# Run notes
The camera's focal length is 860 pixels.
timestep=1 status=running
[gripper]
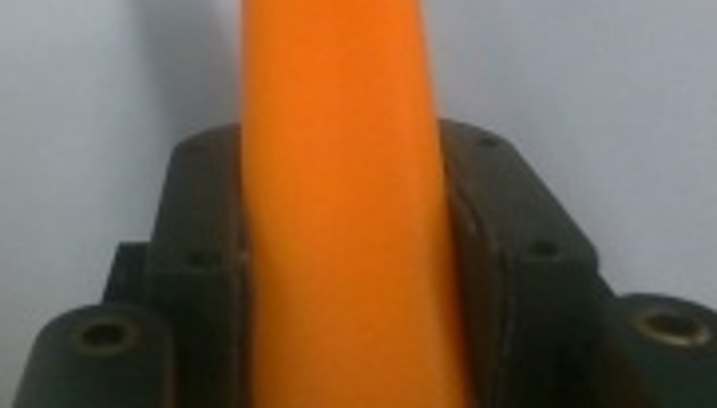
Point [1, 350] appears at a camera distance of 142 mm.
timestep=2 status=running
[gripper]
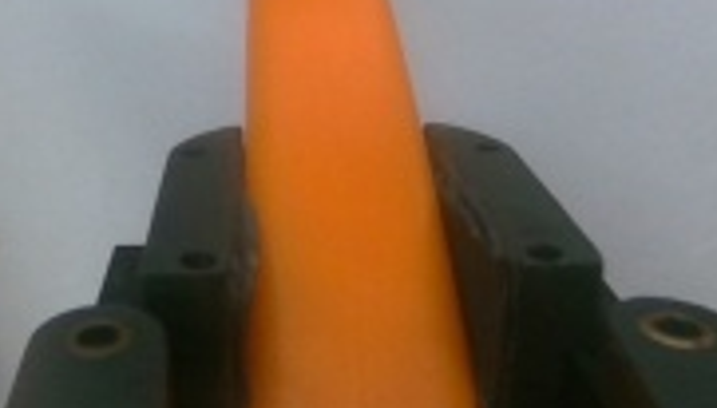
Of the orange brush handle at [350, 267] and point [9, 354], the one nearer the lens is the orange brush handle at [350, 267].
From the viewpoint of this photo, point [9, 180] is 191 mm away.
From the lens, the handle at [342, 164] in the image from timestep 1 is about 89 mm away.
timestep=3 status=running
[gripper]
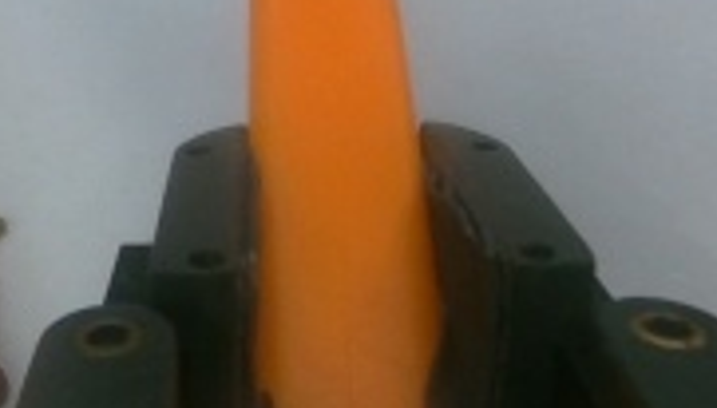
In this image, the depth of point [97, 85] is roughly 192 mm.
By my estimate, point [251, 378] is 83 mm from the camera.
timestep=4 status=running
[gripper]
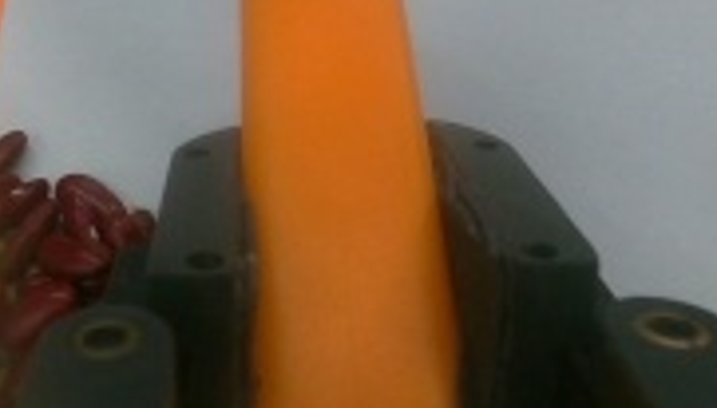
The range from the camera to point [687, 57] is 206 mm.
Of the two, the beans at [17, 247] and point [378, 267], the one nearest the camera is point [378, 267].
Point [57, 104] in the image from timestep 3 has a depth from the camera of 189 mm.
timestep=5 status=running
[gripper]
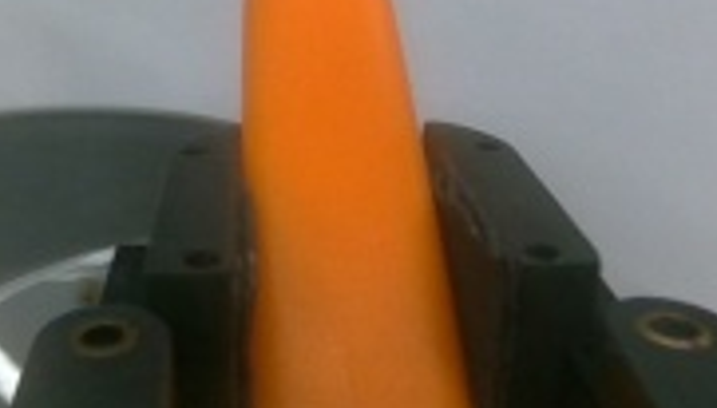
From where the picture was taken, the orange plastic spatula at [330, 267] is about 92 mm away.
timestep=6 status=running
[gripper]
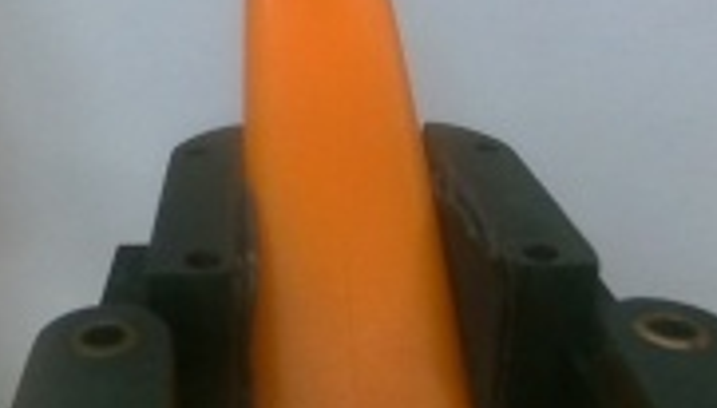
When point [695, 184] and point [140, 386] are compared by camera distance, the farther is point [695, 184].
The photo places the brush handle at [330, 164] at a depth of 101 mm.
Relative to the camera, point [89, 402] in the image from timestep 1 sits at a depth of 61 mm.
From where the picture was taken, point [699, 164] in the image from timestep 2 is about 204 mm away.
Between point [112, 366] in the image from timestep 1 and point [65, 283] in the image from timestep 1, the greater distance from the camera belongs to point [65, 283] in the image from timestep 1.
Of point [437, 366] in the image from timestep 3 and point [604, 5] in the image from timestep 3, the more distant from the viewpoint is point [604, 5] in the image from timestep 3.
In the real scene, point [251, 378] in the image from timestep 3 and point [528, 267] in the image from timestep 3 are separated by 28 mm, point to point.
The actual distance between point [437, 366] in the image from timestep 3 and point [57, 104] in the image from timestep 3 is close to 132 mm.
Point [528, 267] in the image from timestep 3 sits 78 mm from the camera.
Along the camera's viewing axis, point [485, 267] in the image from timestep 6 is 82 mm out.
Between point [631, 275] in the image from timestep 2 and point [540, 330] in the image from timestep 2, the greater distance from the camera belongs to point [631, 275] in the image from timestep 2.
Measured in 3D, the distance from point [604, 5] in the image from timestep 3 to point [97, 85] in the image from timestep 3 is 124 mm.
